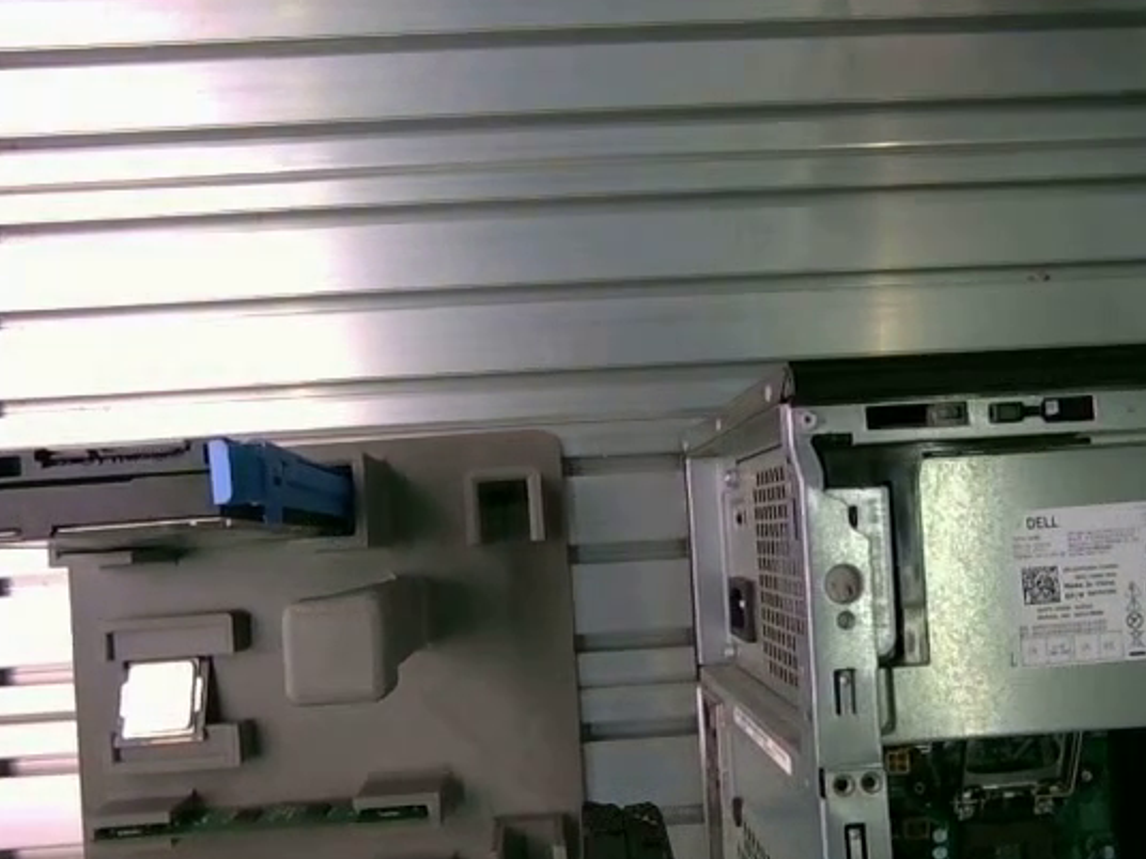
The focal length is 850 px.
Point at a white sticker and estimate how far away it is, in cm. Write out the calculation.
Location: (1140, 578)
Edges: (1129, 502), (1140, 658)
Apparent span = sqrt((1140 - 1129)**2 + (658 - 502)**2) = 156 px
True span ~ 4.2 cm
Depth = focal length * true span / apparent span = 850 * 4.2 / 156 = 22.9 cm
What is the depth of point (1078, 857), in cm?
36.4
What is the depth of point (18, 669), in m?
0.373
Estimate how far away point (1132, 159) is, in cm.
39.3
